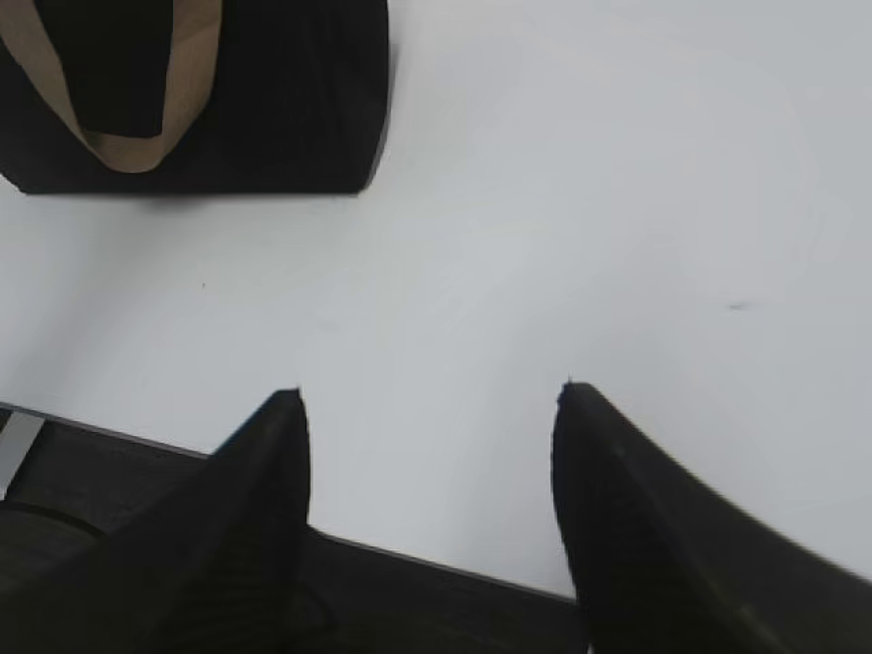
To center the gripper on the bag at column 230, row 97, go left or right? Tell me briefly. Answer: To reach the bag at column 230, row 97, the hand has to go left.
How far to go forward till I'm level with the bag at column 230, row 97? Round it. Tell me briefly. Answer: The axial distance from the jaws to the bag at column 230, row 97 is 12 in.
